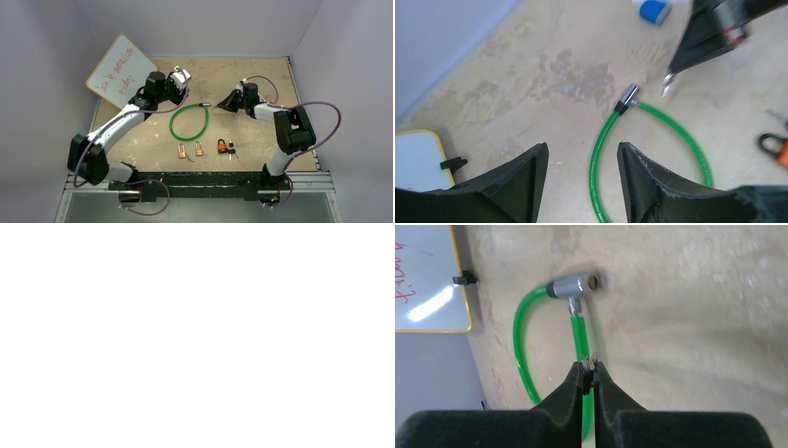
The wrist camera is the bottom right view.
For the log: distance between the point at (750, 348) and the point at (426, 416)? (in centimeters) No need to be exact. roughly 14 centimeters
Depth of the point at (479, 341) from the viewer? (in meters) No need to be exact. roughly 0.60 meters
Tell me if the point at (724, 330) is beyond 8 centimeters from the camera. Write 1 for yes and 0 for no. 1
